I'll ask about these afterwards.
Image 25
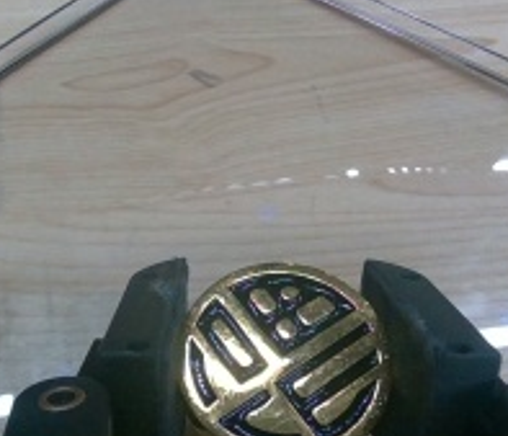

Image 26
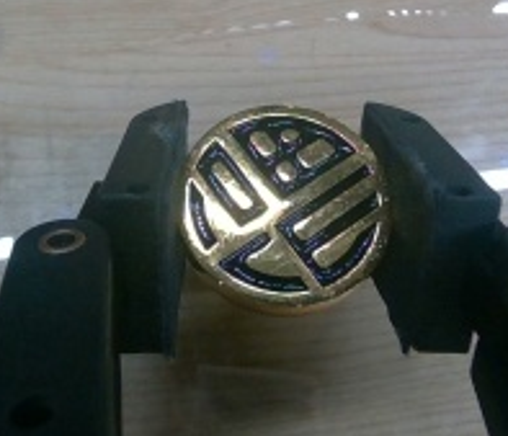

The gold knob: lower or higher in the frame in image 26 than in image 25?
higher
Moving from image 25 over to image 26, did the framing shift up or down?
down
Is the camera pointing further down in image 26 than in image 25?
yes
